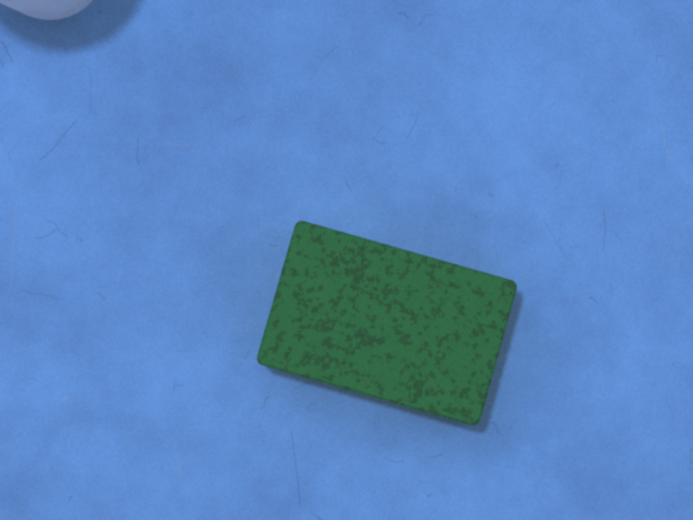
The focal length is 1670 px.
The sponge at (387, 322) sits 74.2cm from the camera.
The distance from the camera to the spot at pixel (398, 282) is 74.3cm.
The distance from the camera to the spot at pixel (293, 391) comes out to 77.4cm.
